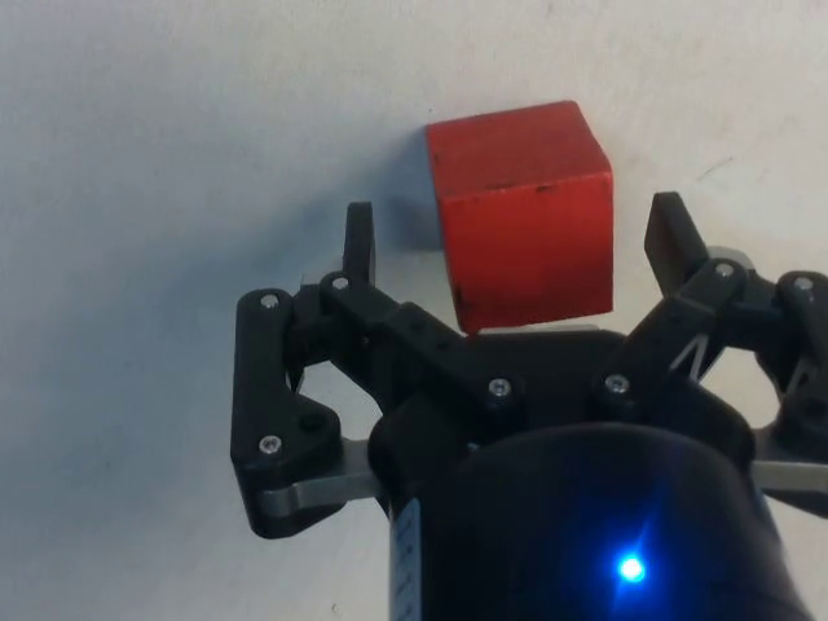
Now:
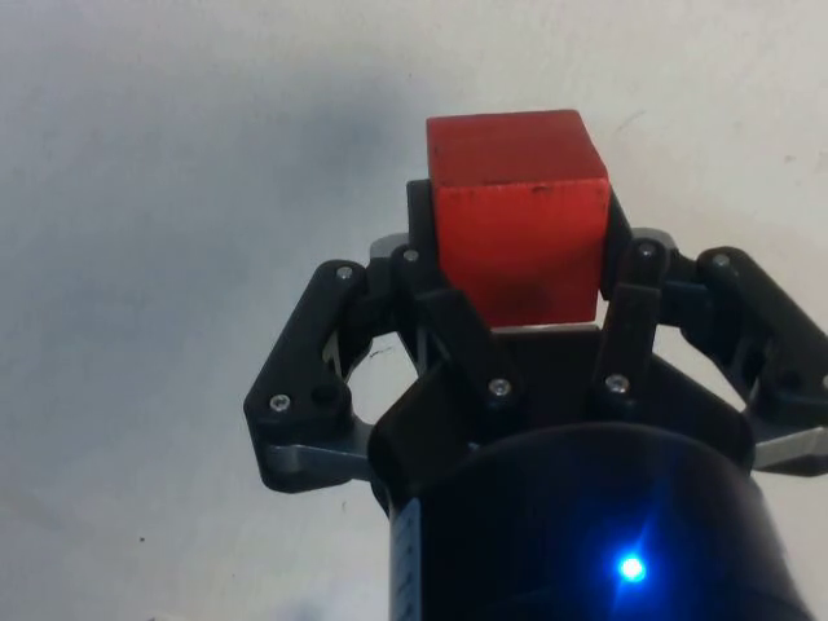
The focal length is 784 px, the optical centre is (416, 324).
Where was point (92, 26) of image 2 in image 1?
[2, 42]
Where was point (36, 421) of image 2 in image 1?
out of view
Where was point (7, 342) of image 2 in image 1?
out of view
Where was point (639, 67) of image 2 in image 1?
[733, 104]
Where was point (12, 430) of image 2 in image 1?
out of view
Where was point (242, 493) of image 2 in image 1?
[212, 595]
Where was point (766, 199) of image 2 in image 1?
out of view
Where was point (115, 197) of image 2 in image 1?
[43, 260]
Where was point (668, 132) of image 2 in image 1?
[761, 185]
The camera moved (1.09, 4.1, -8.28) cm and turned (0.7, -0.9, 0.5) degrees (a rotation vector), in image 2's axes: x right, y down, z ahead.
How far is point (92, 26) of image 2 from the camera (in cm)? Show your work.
Match in image 1: (2, 42)
Lens distortion: small
Corrected for the turn = (2, 42) rotated by (-0.7, 0.9, -0.5) degrees = (17, 59)
Shift in x = 17 - 92 = -75 px
Pixels from centre = 17 - 416 = -399 px
Depth = (focal length * move right - pixels from centre * move ahead) / shift = (784 * 1.09 - (-399) * (-8.28)) / (-75) = (854.56 - 3303.72) / (-75) = -2449.16 / (-75) = 32.7 cm
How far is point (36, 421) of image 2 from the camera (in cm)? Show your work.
Match in image 1: out of view, so can't triangulate
Depth ≈ 44.6 cm
